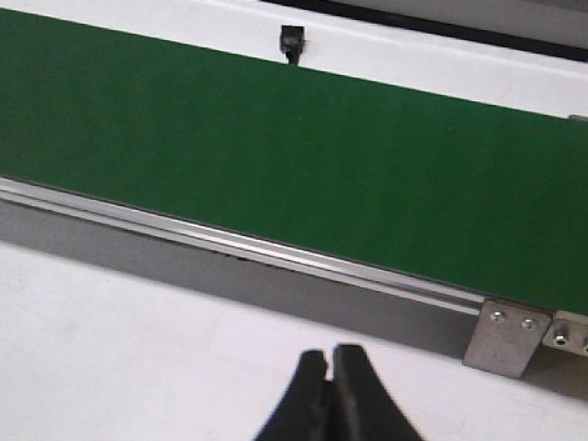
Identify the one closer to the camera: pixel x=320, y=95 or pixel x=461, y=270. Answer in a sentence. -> Pixel x=461, y=270 sits closer.
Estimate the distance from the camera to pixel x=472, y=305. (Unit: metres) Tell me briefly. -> 0.314 m or so.
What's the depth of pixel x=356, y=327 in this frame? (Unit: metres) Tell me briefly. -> Roughly 0.373 m.
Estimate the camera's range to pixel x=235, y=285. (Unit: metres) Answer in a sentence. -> Its depth is about 0.392 m.
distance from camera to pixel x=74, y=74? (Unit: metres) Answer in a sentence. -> It's 0.428 m away.
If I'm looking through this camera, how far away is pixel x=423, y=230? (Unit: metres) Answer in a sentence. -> It's roughly 0.334 m from the lens.
